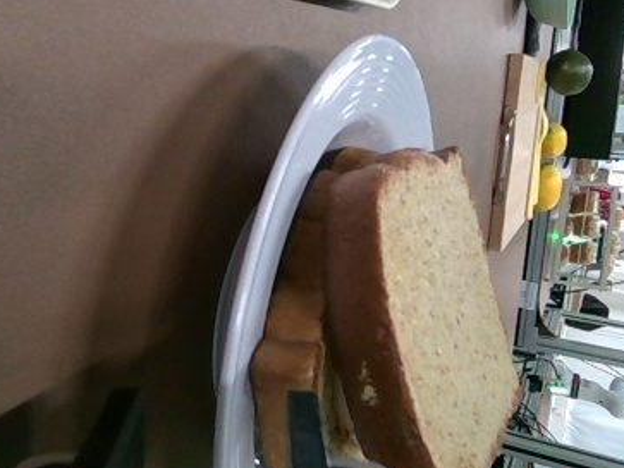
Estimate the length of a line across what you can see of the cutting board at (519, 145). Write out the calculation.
Physical size ≈ 23.9 cm
Endpoints: (509, 241), (530, 55)
Apparent size = √((530 - 509)² + (241 - 55)²) = 187 px
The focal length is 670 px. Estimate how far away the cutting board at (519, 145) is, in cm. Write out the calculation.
Depth = focal length × physical size / apparent size = 670 × 23.9 / 187 = 85.6 cm
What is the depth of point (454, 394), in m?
0.207
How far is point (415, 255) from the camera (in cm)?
20.5
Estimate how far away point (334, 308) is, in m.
0.187
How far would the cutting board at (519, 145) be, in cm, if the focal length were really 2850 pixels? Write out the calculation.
Depth = focal length × physical size / apparent size = 2850 × 23.9 / 187 = 364.3 cm
